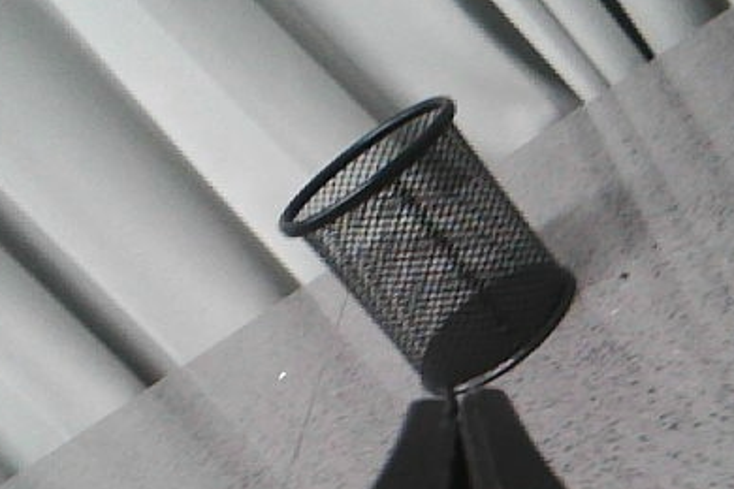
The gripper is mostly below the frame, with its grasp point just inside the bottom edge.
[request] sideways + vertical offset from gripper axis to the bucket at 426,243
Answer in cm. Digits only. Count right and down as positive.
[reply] (-1.1, 6.3)
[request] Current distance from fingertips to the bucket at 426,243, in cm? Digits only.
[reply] 23.8
